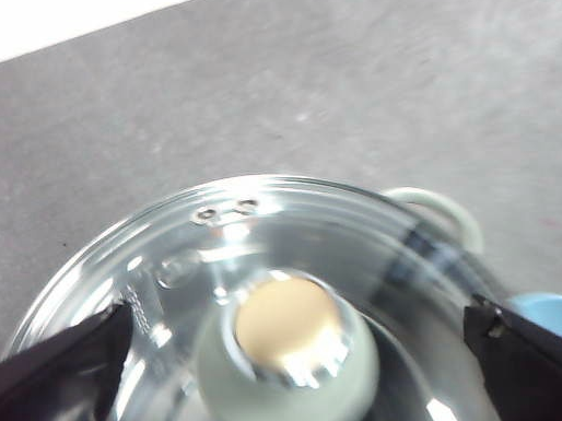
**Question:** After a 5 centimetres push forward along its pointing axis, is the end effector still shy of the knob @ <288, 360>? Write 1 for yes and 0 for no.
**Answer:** 0

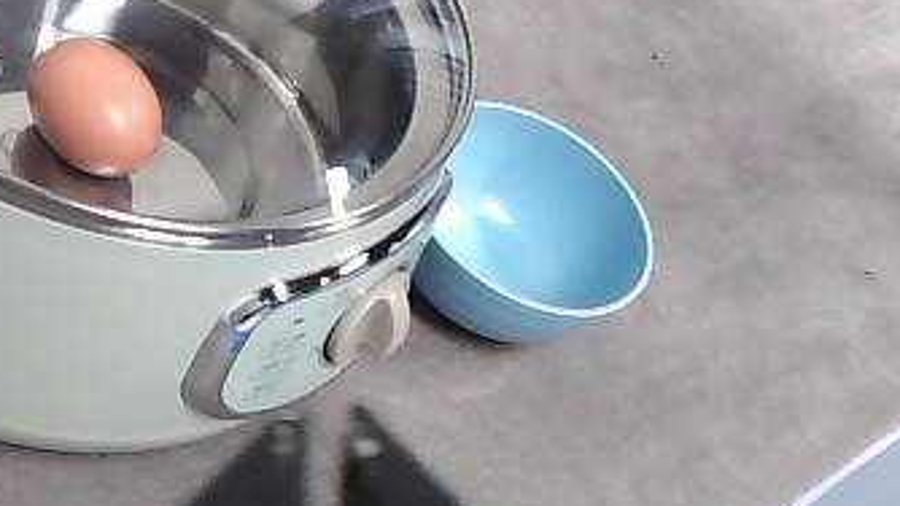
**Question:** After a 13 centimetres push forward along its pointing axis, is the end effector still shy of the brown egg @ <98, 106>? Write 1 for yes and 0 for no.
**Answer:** 1

